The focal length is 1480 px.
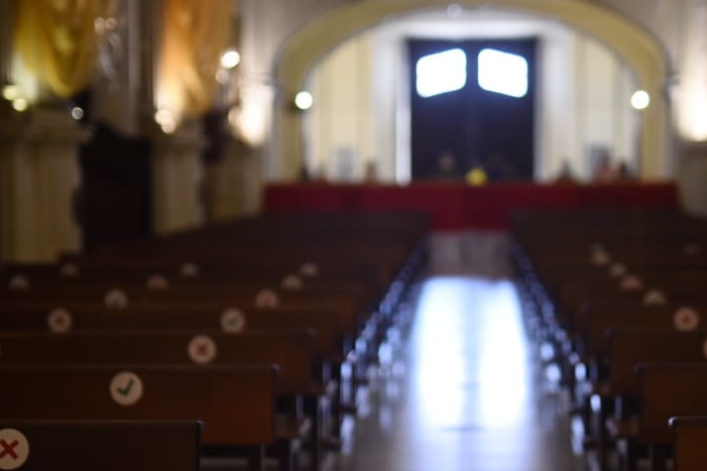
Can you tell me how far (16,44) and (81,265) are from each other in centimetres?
273

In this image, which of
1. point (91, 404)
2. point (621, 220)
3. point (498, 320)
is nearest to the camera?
point (91, 404)

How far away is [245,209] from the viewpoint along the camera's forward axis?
67.9 feet

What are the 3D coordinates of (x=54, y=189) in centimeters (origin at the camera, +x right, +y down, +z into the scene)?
(-207, -31, 1034)

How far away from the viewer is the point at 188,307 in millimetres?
5629

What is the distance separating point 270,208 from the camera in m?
21.4

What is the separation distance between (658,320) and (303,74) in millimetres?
20959

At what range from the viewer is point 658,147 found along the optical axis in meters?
25.1

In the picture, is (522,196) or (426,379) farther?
(522,196)

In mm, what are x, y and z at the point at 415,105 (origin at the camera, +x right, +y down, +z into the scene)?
(1311, -2714, 31065)

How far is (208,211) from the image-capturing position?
17528 mm

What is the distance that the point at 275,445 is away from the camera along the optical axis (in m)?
4.88

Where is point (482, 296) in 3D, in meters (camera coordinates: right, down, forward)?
(1.28, 0.61, 14.66)

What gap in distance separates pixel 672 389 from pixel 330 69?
86.5ft

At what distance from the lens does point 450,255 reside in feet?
69.1

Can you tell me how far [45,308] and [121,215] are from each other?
8.20 meters

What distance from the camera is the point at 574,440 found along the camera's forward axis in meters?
6.61

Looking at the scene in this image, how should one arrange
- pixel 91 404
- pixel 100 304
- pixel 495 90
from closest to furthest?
pixel 91 404 → pixel 100 304 → pixel 495 90

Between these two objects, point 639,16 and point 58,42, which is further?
point 639,16

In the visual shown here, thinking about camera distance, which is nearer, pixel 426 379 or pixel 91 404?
pixel 91 404

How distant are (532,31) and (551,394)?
22.8 meters

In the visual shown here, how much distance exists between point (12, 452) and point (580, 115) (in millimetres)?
26901

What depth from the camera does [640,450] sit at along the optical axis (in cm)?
482
